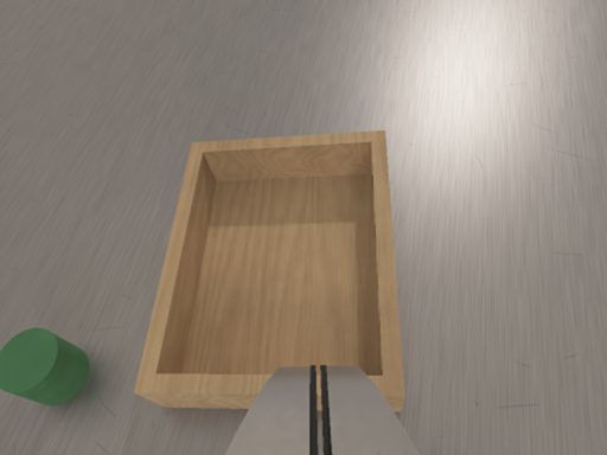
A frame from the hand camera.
hmm, the tray @ 275,270... left of my hand or right? Reply in plain English. Should be left.
hmm, the cylinder @ 43,367... left of my hand or right? Reply in plain English. Should be left.
hmm, point 190,295... left of my hand or right? Reply in plain English. Should be left.
hmm, point 219,293... left of my hand or right? Reply in plain English. Should be left.
